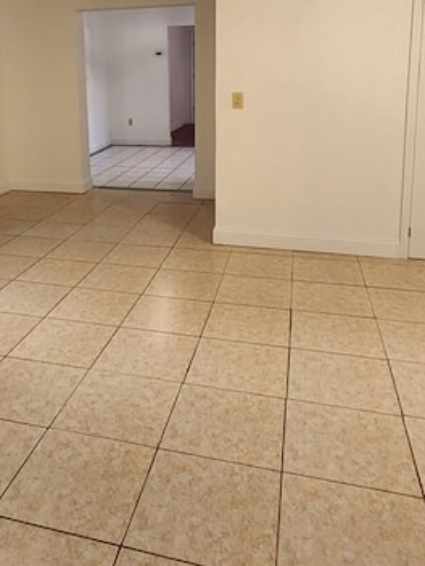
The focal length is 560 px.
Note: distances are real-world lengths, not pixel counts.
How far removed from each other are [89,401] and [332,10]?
10.2 ft

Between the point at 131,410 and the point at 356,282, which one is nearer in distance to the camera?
the point at 131,410

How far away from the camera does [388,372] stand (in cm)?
298

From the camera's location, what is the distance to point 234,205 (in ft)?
14.9

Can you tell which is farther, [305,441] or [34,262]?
[34,262]

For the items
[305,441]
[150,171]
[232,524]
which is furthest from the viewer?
[150,171]

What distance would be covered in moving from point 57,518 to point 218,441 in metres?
0.70

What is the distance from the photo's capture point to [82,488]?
84.1 inches

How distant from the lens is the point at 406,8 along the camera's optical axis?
383cm

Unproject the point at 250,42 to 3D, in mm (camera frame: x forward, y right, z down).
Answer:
(4045, 284, -1813)

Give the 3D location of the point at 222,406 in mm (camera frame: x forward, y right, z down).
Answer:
(2641, 19, 496)

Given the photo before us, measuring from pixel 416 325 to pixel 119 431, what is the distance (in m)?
1.84

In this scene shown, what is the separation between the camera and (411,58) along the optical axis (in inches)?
155

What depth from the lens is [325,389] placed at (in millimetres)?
2815

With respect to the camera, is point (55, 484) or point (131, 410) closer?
point (55, 484)

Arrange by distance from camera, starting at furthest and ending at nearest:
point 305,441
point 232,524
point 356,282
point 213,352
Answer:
point 356,282
point 213,352
point 305,441
point 232,524

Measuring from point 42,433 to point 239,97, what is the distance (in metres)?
2.89

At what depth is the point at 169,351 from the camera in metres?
3.04

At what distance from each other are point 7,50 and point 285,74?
3416 millimetres

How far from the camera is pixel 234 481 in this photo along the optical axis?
2.24 m

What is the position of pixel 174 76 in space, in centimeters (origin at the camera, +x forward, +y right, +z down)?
(972, -68, -377)

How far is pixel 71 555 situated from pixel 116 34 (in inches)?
339

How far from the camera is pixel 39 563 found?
6.06 ft
